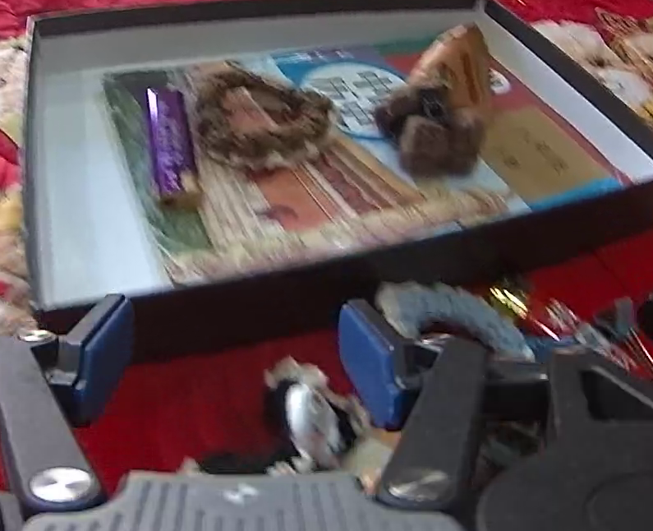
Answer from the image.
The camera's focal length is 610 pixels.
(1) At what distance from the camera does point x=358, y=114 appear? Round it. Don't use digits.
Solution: thirteen inches
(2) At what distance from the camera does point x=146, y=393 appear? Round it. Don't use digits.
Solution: eight inches
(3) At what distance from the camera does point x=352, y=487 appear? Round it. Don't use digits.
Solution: three inches
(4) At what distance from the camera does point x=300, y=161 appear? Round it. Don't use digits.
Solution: twelve inches
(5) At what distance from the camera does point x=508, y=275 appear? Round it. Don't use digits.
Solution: ten inches
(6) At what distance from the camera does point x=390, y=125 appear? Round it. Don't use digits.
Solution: twelve inches
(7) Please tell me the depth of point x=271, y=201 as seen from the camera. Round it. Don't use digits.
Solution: eleven inches
